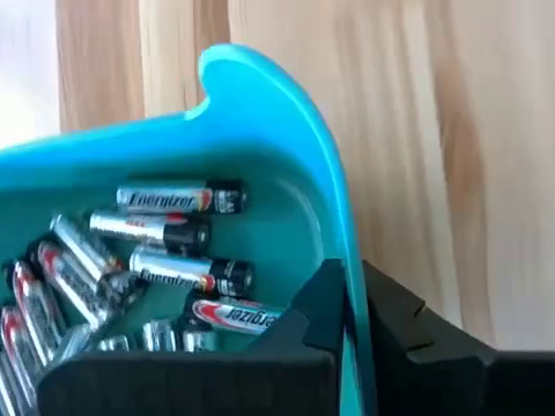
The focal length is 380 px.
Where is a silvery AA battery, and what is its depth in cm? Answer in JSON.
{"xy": [32, 294], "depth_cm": 16.2}
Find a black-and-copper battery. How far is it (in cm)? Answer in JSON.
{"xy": [177, 231], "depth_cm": 15.2}
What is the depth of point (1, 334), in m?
0.17
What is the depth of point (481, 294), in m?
0.15
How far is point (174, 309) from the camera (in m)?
0.16
